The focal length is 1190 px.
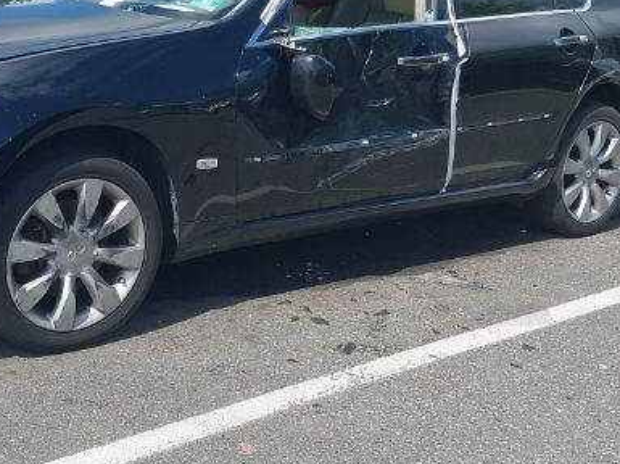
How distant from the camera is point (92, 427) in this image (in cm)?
370

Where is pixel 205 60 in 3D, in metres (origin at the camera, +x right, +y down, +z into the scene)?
(-0.39, -0.65, 4.45)

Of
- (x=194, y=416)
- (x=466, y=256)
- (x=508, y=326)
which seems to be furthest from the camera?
(x=466, y=256)

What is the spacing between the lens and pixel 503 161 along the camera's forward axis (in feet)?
19.0

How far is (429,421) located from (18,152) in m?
1.62

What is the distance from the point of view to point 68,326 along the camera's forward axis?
422cm

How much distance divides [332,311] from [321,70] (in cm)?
99

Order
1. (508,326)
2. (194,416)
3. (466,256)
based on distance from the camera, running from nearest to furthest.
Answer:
(194,416) → (508,326) → (466,256)

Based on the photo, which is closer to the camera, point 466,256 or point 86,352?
point 86,352

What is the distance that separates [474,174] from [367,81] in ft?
2.97

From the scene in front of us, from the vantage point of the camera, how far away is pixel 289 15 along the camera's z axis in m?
4.78

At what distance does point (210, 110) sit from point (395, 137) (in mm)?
1031

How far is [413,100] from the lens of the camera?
17.1 ft

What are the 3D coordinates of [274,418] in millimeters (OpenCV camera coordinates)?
(-116, 594, 3887)

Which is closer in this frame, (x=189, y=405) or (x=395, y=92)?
(x=189, y=405)

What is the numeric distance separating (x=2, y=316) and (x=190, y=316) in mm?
902

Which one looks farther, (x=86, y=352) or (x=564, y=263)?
(x=564, y=263)

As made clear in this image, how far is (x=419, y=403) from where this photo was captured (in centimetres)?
411

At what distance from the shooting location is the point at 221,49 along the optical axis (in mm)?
4511

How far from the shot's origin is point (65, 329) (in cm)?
422

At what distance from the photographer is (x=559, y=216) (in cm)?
624

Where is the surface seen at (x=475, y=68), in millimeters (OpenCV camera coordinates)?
(756, -749, 5472)

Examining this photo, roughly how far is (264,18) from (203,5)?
0.87ft
